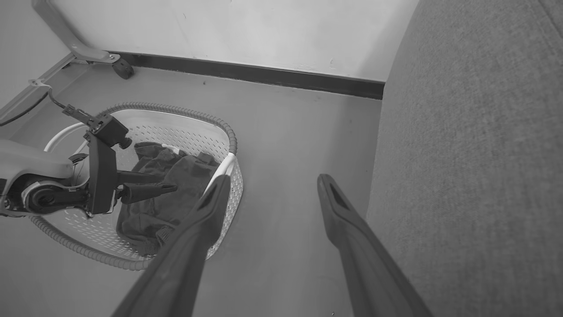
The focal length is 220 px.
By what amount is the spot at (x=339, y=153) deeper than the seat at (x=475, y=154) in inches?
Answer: 13.8 inches
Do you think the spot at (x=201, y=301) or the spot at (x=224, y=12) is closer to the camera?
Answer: the spot at (x=201, y=301)
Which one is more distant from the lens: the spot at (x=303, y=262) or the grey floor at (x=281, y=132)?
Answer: the grey floor at (x=281, y=132)
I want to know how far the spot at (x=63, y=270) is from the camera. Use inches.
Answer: 15.8 inches
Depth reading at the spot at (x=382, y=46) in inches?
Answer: 16.4 inches
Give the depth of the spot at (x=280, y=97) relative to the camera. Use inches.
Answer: 21.8 inches
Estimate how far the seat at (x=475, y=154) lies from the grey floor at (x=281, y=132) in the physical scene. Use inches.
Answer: 16.5 inches
